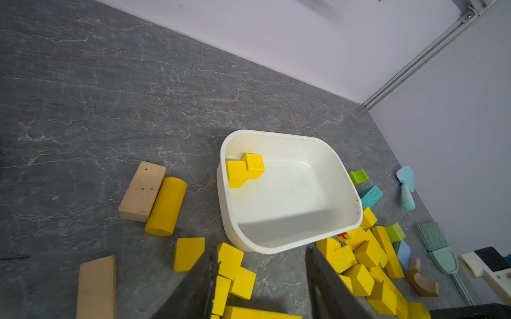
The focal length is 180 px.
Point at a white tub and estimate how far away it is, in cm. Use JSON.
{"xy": [304, 190], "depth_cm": 35.5}
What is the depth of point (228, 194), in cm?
21.1
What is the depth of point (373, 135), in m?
0.671
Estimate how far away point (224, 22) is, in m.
0.457
